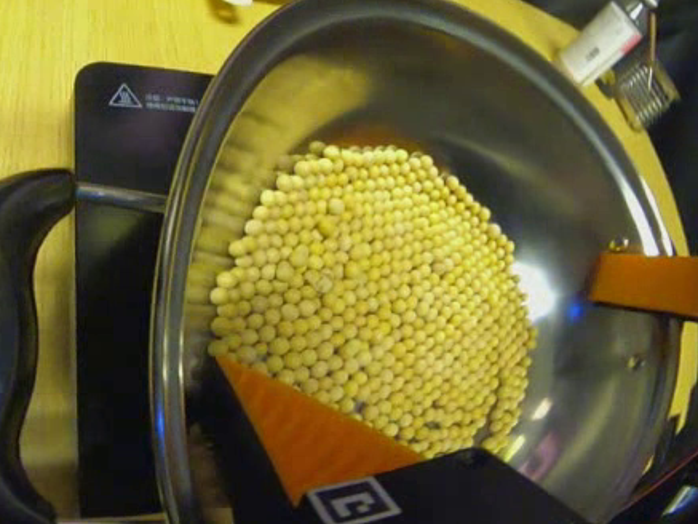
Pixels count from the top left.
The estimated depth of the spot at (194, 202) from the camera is 0.102m.
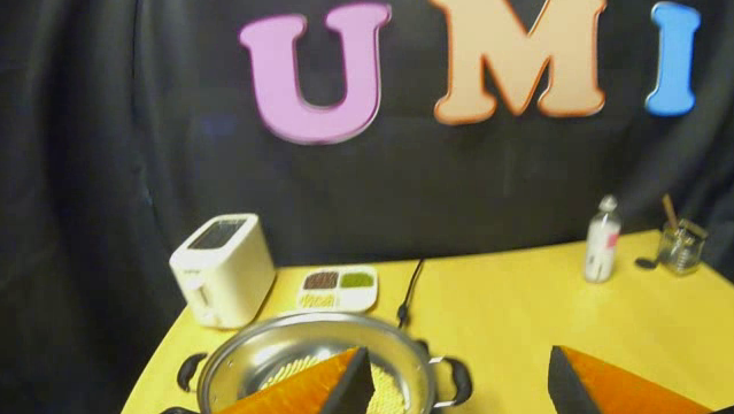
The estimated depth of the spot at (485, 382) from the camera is 0.458m.
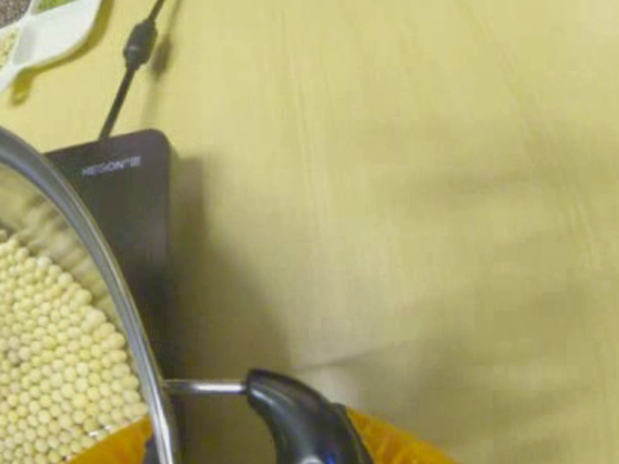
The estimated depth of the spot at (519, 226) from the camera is 0.245m.
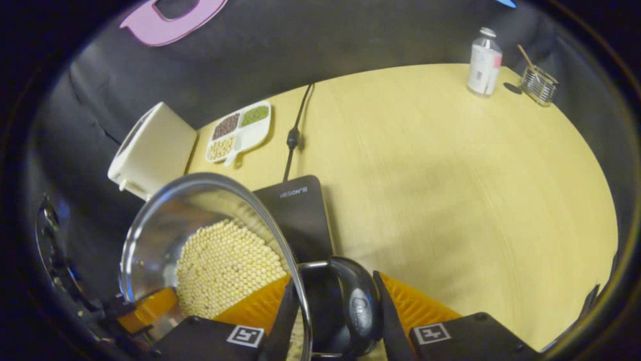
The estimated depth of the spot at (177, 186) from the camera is 0.179m.
